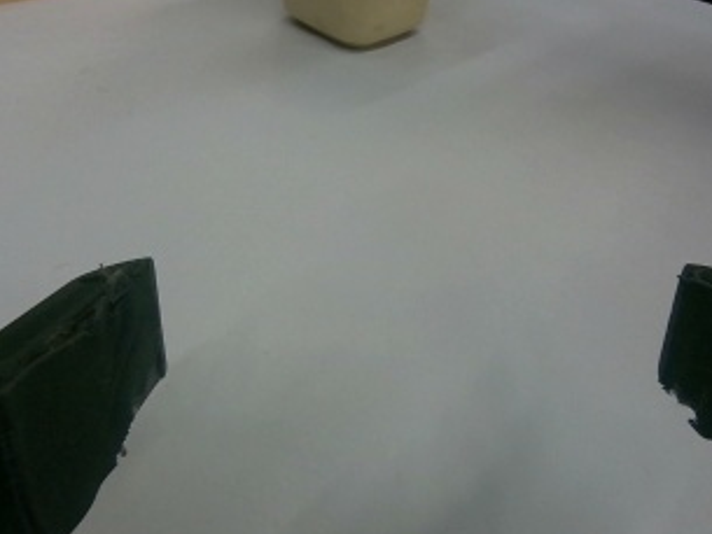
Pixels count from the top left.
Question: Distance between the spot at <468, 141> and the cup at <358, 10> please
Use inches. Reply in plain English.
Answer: The actual distance between the spot at <468, 141> and the cup at <358, 10> is close to 4.5 inches.

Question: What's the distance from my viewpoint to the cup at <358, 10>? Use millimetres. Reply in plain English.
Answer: From the viewpoint of this photo, the cup at <358, 10> is 305 millimetres away.

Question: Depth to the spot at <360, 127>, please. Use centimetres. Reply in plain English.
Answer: The camera is separated from the spot at <360, 127> by 26.4 centimetres.

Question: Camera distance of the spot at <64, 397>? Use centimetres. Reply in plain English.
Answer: The spot at <64, 397> appears at a camera distance of 6.4 centimetres.

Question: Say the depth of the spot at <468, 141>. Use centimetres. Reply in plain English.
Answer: The depth of the spot at <468, 141> is 26.7 centimetres.

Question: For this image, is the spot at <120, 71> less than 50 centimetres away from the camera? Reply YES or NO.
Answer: YES

